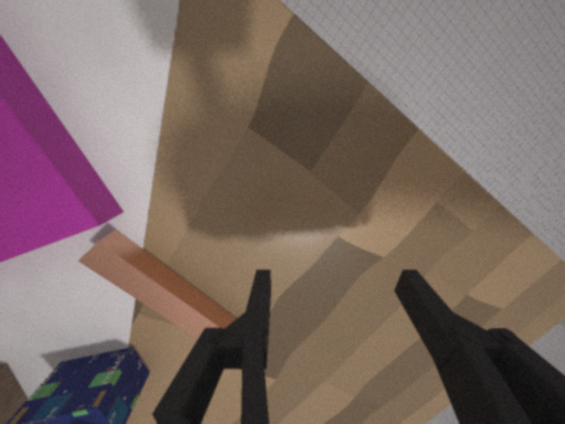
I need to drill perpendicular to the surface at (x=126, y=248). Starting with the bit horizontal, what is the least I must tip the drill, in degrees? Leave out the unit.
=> 0
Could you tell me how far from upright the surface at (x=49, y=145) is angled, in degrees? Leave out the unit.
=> 0
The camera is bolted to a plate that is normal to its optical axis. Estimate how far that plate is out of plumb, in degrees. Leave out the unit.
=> 69
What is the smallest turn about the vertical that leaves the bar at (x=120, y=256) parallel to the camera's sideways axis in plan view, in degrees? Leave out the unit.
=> 51
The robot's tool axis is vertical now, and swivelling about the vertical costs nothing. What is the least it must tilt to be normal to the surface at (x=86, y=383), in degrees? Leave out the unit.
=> 90
